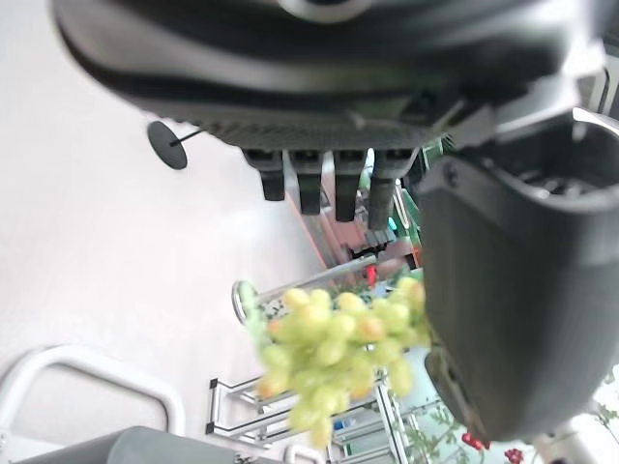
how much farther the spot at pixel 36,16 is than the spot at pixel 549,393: 84.6 centimetres
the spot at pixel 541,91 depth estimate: 4.9 centimetres
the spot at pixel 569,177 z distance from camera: 5.1 centimetres
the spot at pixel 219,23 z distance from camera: 4.8 centimetres
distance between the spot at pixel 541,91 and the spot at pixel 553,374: 5.5 centimetres
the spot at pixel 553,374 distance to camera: 6.1 centimetres
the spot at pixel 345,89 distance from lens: 5.2 centimetres
